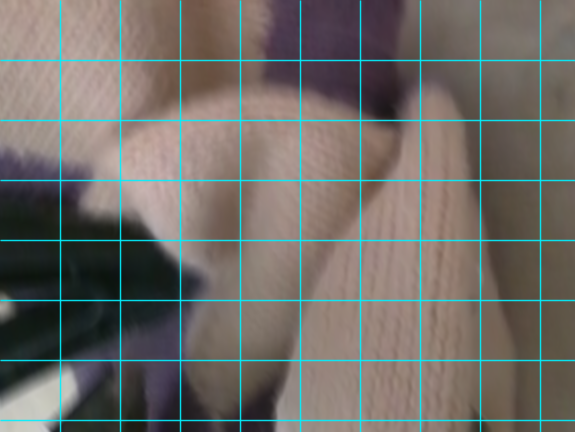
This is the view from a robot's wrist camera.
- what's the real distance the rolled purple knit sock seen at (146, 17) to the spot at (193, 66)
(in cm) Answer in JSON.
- {"estimate_cm": 0.8}
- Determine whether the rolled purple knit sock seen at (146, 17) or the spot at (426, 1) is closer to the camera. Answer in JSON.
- {"estimate": "rolled purple knit sock seen at (146, 17)"}
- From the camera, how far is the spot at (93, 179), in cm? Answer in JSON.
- {"estimate_cm": 9.8}
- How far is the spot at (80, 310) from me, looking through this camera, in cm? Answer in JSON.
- {"estimate_cm": 11.3}
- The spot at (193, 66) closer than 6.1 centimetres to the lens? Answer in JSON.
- {"estimate": false}
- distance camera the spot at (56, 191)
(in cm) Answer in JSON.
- {"estimate_cm": 9.9}
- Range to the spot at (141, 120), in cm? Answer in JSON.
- {"estimate_cm": 9.2}
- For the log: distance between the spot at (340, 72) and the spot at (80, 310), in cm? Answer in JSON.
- {"estimate_cm": 4.9}
